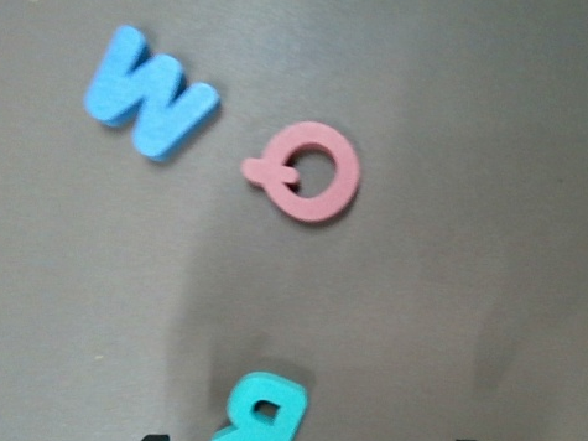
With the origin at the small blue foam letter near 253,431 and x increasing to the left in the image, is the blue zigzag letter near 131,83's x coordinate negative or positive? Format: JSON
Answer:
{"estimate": "positive"}
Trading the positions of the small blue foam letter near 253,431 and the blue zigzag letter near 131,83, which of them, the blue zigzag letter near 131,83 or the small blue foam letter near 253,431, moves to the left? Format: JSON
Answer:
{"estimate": "the small blue foam letter"}
